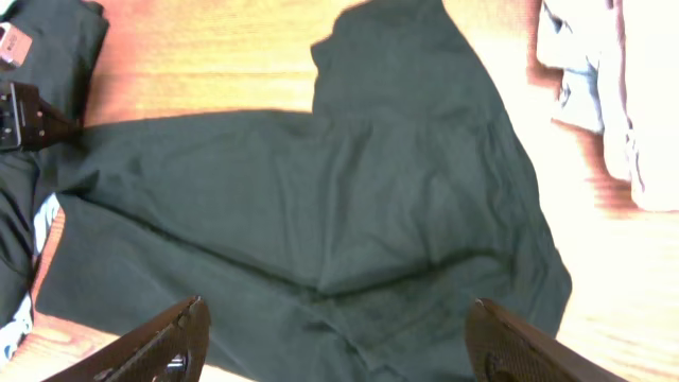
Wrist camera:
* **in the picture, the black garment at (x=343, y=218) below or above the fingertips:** above
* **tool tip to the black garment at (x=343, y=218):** 269mm
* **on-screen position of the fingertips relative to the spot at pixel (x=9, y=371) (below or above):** above
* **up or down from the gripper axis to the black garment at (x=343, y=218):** down
